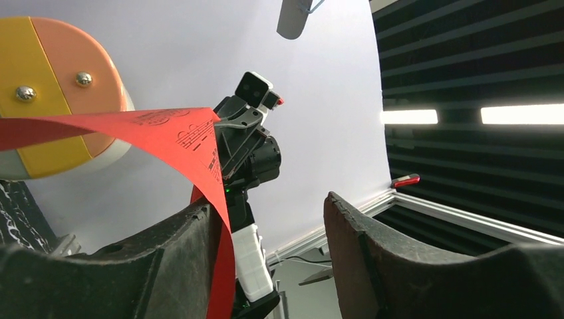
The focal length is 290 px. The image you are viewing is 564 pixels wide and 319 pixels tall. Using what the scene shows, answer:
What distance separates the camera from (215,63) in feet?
2.399

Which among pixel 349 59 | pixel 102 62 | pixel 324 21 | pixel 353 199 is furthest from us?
pixel 353 199

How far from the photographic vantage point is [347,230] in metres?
0.099

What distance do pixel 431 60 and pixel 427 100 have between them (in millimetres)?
346

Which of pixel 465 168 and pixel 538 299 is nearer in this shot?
pixel 538 299

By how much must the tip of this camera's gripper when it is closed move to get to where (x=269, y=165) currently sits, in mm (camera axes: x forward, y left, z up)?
(319, 9, 13)

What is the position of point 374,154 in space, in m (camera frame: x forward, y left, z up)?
(0.944, -0.320, 0.026)

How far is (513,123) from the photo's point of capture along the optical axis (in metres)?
2.008

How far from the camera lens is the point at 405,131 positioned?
2.889m

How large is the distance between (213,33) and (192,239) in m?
0.726

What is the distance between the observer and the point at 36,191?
0.628 metres

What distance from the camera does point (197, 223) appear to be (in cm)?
10.1

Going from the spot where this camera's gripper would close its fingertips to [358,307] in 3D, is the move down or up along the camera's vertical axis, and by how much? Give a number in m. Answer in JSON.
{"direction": "down", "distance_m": 0.026}

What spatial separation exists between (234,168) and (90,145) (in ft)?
0.776

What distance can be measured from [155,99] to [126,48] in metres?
0.129

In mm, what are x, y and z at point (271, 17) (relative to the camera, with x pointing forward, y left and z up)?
(748, 15, 378)

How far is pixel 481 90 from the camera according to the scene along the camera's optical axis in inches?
86.45

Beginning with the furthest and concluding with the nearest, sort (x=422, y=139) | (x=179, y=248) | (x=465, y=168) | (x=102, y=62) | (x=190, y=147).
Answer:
(x=422, y=139)
(x=465, y=168)
(x=102, y=62)
(x=190, y=147)
(x=179, y=248)

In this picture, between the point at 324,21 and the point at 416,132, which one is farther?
the point at 416,132

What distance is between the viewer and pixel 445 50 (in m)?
2.315

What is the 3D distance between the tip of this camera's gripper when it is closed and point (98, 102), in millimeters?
403

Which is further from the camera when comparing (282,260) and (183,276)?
(282,260)

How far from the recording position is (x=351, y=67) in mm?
840

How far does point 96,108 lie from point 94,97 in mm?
17

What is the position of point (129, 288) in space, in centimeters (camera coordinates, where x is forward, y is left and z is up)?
(5.6, 2.9, -2.5)

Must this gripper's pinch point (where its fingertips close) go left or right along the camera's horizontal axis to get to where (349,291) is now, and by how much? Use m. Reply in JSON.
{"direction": "right", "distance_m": 0.027}

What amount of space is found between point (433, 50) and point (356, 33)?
200.3 cm
